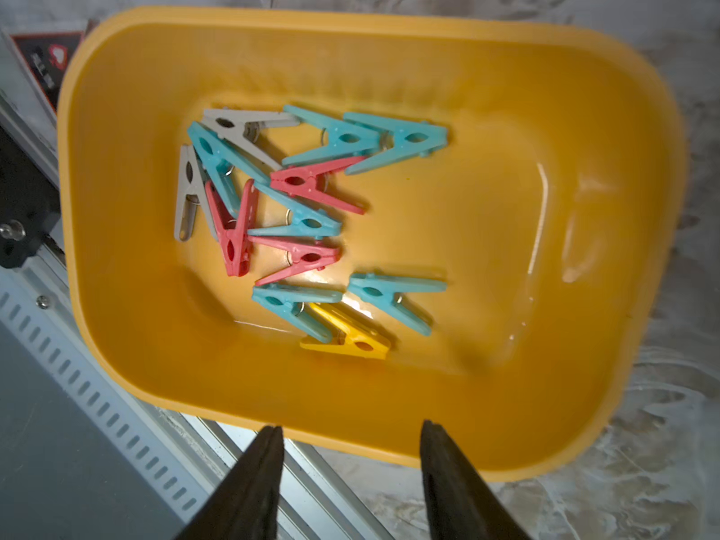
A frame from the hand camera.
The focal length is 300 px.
[INFO] fingertips to the grey clothespin at (x=231, y=124) along approach axis: 12.9 cm
[INFO] the red clothespin at (x=298, y=181) lateral offset from the jaws: left by 3.4 cm
[INFO] the red clothespin at (x=298, y=181) forward distance from tips along the approach axis: 11.6 cm
[INFO] tool tip to the teal clothespin at (x=283, y=299): 10.6 cm
[INFO] the yellow clothespin at (x=361, y=340) depth value: 18.5 cm
[INFO] the yellow clothespin at (x=361, y=340) lateral offset from the jaws: right by 0.3 cm
